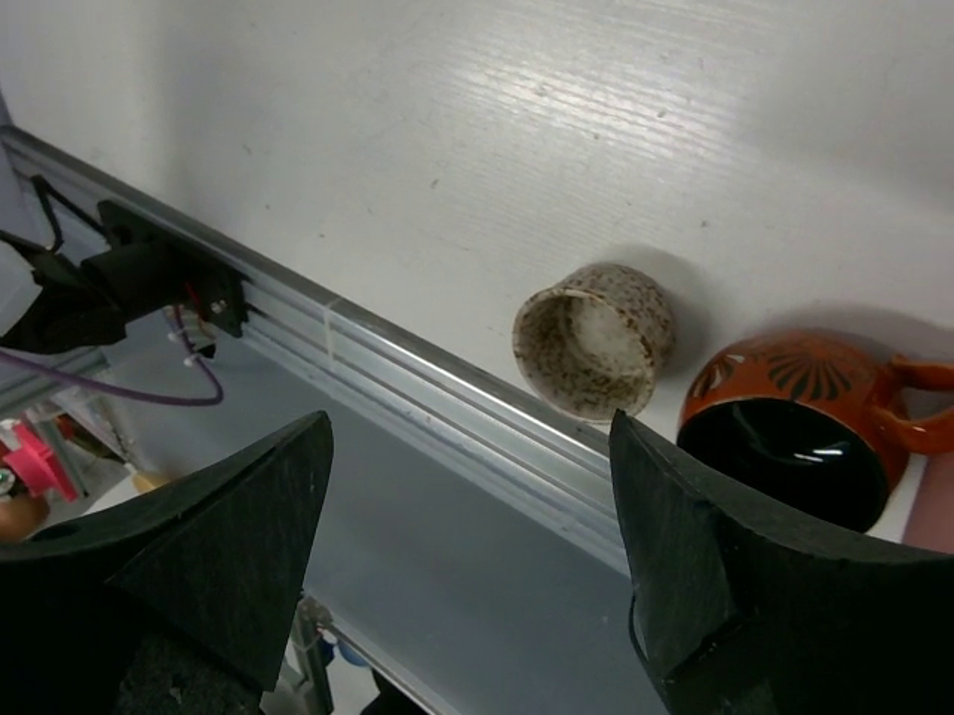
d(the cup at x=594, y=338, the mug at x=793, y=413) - 11.3 centimetres
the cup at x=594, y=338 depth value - 30.0 centimetres
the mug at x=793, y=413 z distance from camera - 20.4 centimetres
